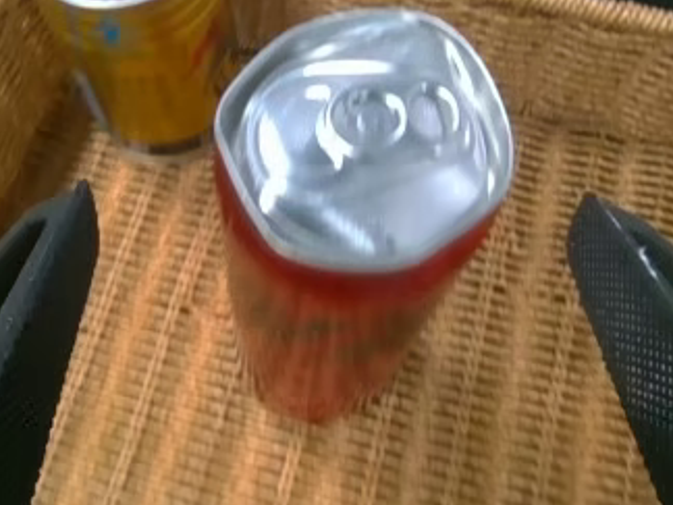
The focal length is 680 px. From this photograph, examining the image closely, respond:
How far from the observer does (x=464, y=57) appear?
124 mm

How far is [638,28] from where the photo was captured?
256 millimetres

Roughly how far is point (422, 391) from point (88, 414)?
0.408 ft

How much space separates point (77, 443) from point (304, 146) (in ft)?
0.58

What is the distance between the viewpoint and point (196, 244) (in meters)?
0.27

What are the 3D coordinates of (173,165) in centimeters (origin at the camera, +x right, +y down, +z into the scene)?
(-7.0, -3.7, 28.4)

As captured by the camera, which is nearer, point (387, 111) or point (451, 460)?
point (387, 111)

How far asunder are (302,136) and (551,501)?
183mm

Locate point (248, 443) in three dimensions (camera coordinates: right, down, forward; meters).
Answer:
(-0.032, 0.069, 0.242)

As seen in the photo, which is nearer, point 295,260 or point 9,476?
point 9,476

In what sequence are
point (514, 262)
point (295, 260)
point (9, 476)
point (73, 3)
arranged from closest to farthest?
point (9, 476)
point (295, 260)
point (73, 3)
point (514, 262)

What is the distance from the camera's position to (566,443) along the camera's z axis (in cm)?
25.0

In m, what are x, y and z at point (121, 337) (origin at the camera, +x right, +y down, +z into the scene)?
(-0.083, 0.033, 0.256)

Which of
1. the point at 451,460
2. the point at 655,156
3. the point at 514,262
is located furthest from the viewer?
the point at 655,156

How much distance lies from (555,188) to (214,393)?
0.17 m

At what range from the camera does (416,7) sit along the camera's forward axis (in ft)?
0.88

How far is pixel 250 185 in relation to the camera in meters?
0.11

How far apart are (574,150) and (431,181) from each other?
20.7 cm

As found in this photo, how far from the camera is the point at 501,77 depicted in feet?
0.96

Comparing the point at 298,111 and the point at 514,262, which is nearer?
the point at 298,111

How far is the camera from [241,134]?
0.12 meters

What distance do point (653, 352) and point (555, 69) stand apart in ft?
0.67

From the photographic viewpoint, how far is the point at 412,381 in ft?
0.84
